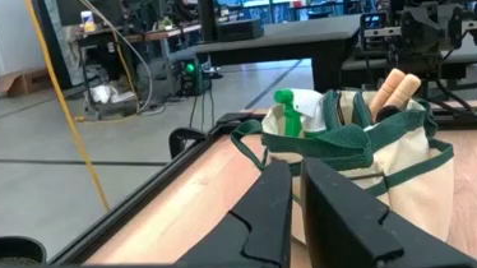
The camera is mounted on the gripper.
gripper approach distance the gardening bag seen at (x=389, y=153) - 19.5 centimetres
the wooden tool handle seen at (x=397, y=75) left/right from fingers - right: 14.4 centimetres
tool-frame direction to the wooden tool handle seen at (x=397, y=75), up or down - down
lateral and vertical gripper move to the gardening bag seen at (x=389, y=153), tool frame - right: 9.7 centimetres / down: 9.4 centimetres
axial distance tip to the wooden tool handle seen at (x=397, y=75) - 32.8 centimetres
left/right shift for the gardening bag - right: 9.7 centimetres
